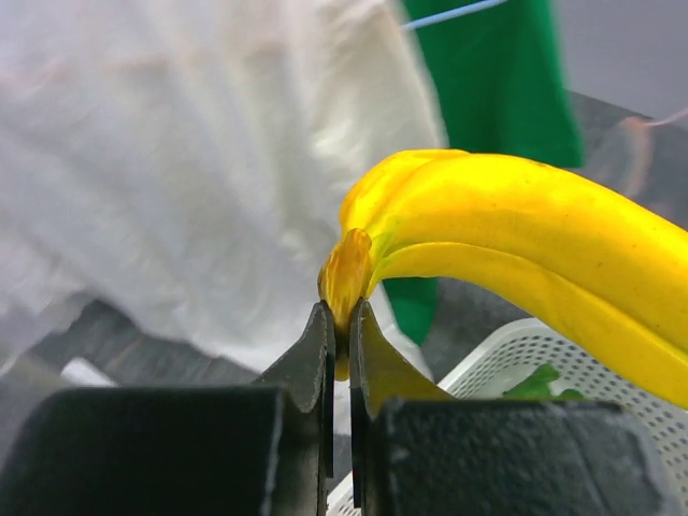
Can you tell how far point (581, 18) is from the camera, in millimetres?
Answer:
718 millimetres
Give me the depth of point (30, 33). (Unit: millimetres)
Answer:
210 millimetres
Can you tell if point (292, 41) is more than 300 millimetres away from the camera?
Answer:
nope
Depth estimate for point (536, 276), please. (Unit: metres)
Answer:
0.186 metres
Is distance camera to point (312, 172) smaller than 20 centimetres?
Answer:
nope
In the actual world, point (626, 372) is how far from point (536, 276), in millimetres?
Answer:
55 millimetres
